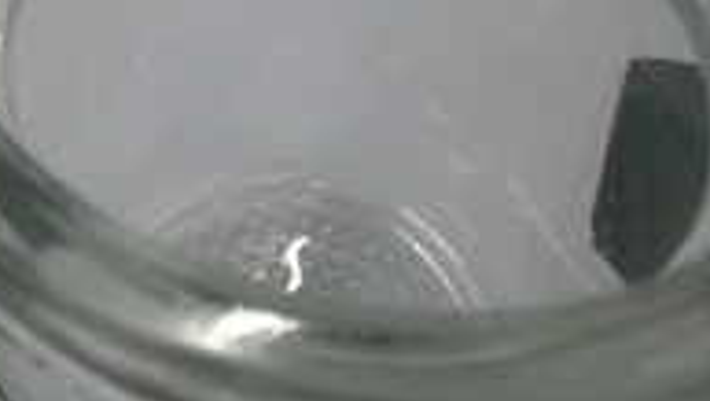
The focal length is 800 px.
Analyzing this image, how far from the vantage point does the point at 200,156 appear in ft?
0.552

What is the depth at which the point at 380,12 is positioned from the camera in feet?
0.628

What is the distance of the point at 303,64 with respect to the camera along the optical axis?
18.3 centimetres

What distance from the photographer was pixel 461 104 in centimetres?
18.3

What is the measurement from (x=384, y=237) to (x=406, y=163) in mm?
20

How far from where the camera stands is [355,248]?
16.0 centimetres

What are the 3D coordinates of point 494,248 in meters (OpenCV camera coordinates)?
(0.028, 0.010, 0.169)

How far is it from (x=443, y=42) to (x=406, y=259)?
0.189ft

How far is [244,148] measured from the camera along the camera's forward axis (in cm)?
17.1

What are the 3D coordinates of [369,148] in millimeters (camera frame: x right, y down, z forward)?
(3, -11, 175)

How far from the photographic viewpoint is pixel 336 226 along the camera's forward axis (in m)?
0.163

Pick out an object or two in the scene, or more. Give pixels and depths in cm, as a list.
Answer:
- jar [399,101]: 18.2 cm

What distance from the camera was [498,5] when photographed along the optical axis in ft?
0.637

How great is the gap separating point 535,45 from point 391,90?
0.117ft
